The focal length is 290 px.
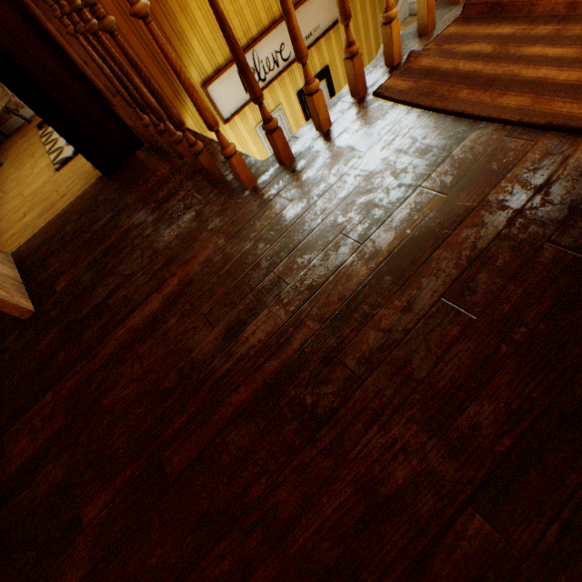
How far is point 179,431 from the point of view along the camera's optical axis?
1.22 m

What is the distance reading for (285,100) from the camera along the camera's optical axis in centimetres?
363

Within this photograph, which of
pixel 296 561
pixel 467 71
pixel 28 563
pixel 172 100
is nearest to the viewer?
pixel 296 561

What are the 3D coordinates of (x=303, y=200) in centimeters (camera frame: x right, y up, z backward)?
(7, 51, -163)

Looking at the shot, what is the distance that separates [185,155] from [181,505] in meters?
2.11

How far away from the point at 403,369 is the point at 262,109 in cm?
147

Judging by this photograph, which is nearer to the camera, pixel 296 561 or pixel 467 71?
pixel 296 561

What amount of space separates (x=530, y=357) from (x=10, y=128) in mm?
9312

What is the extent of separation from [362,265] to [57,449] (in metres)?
1.70

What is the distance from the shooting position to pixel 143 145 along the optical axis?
296 centimetres

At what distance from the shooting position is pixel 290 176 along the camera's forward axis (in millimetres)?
1782

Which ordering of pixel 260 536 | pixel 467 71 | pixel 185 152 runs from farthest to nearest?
pixel 185 152 → pixel 467 71 → pixel 260 536

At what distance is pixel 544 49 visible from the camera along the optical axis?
145 cm

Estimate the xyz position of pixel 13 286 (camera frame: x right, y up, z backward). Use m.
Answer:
(-2.15, 0.03, -2.25)

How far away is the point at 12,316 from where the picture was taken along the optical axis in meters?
2.25

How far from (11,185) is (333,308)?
5.34m

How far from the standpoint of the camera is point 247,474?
3.38 ft

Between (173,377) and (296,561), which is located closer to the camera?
(296,561)

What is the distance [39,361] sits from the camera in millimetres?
1832

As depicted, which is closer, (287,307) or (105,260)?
(287,307)

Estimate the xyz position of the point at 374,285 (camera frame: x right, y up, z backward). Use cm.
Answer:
(34, 2, -120)

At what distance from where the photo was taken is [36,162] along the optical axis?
4.27 m

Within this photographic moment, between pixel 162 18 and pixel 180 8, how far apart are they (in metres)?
0.20
